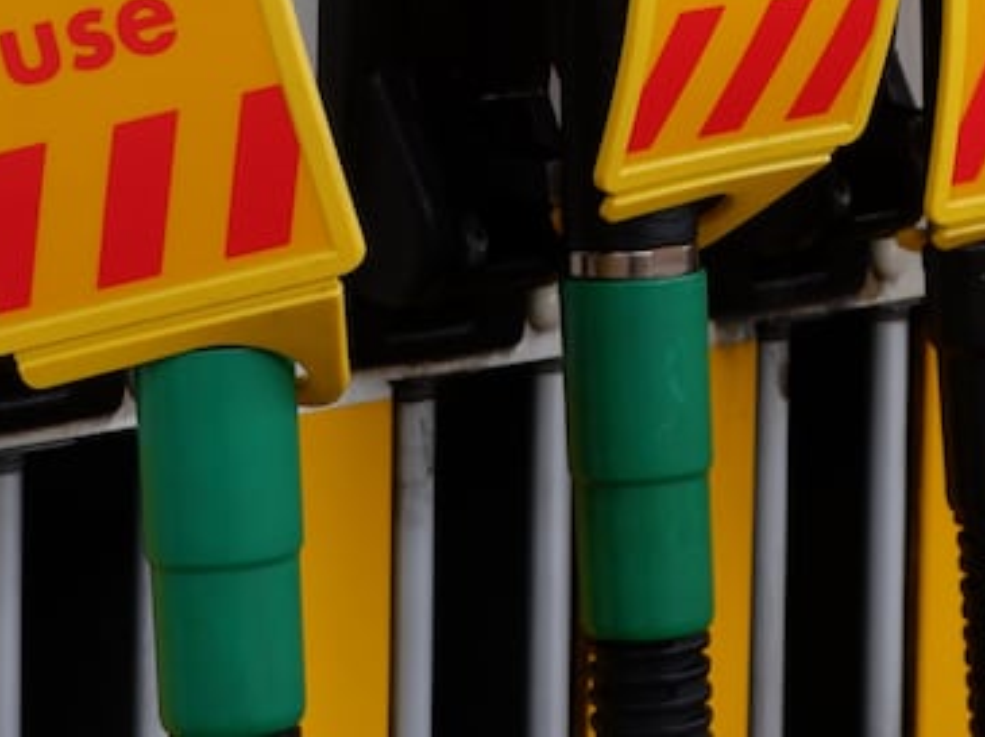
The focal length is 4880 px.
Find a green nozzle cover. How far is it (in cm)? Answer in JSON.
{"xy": [640, 454], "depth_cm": 127.0}
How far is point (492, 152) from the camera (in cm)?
132.9
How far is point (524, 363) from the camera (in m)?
1.394
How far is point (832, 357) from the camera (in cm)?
149.9
